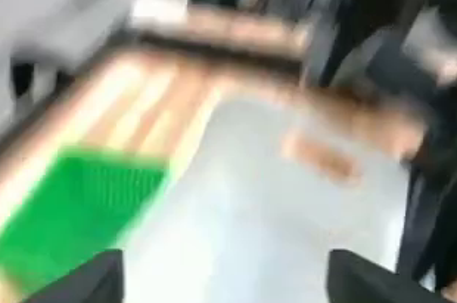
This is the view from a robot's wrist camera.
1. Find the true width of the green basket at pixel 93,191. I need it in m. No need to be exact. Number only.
0.09
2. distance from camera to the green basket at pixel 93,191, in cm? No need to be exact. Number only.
48
